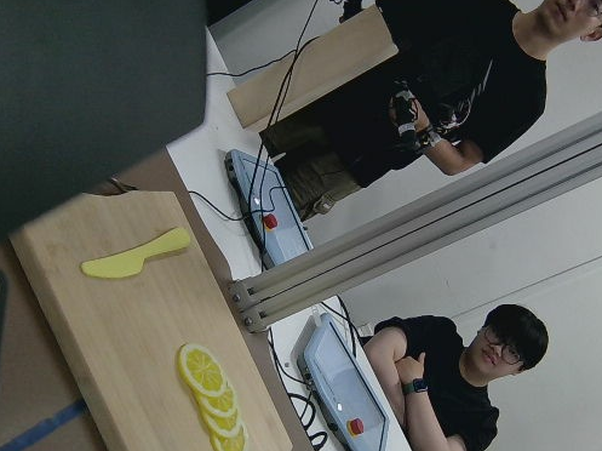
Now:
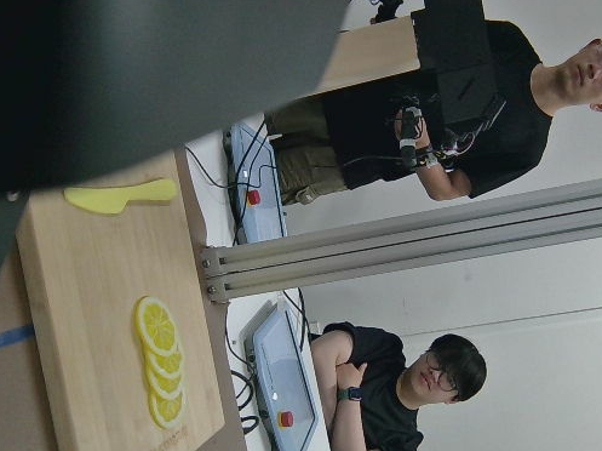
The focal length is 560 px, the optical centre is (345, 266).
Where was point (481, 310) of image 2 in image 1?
[526, 271]
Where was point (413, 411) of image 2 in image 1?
[483, 388]
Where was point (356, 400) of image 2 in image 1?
[423, 391]
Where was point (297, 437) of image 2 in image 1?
[371, 441]
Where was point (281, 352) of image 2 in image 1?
[336, 363]
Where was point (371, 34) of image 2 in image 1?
[343, 33]
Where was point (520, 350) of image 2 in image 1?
[576, 301]
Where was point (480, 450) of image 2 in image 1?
[562, 410]
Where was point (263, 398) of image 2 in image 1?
[328, 411]
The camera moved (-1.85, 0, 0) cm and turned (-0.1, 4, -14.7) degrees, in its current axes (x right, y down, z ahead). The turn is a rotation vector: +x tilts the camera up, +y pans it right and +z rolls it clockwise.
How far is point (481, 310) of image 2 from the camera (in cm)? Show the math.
Match in image 1: (526, 271)
Lens distortion: small
Without the rotation = (526, 271) rotated by (0.1, -4, 14.7) degrees = (477, 310)
Parallax in x = 477 - 481 = -4 px, too small to triangulate
Depth by eye ≈ 253.2 cm
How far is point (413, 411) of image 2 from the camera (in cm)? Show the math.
Match in image 1: (483, 388)
Lens distortion: small
Without the rotation = (483, 388) rotated by (0.1, -4, 14.7) degrees = (408, 411)
Parallax in x = 408 - 413 = -5 px, too small to triangulate
Depth by eye ≈ 174.0 cm
